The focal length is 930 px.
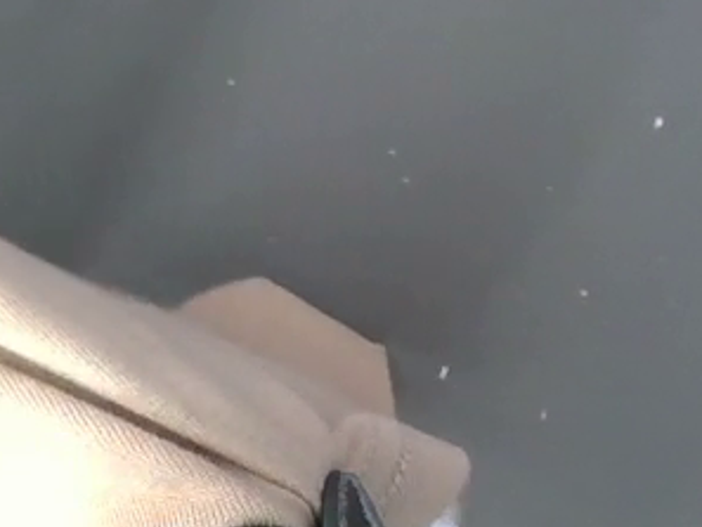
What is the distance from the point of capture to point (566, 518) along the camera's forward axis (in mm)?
489

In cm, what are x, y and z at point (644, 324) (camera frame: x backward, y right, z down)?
(-50.7, 16.0, 3.4)

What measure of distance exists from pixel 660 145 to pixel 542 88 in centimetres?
7.9

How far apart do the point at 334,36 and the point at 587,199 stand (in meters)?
0.203

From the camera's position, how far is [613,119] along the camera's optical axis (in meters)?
0.548

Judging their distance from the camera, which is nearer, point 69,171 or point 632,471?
point 632,471

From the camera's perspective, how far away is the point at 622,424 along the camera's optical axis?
49.5 centimetres

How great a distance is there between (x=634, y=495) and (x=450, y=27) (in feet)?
1.007

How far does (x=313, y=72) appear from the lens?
2.043ft

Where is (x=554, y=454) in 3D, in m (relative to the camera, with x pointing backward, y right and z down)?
(-0.501, 0.111, 0.105)

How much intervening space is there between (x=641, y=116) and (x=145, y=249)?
12.72 inches

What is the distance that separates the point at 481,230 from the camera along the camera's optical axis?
55.3 cm

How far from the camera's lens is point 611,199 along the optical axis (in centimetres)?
53.4

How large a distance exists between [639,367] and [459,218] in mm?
137

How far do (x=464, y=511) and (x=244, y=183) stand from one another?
0.256m

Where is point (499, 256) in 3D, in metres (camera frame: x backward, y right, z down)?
(-0.545, 0.087, -0.003)

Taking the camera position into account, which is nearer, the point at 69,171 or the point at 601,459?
the point at 601,459

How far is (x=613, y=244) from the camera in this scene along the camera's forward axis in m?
0.527

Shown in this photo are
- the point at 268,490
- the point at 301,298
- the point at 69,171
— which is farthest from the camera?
the point at 69,171

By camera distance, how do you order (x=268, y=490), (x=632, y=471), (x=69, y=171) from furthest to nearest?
(x=69, y=171) → (x=632, y=471) → (x=268, y=490)

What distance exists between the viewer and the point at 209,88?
0.645 metres

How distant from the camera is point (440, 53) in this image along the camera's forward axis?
1.959 ft
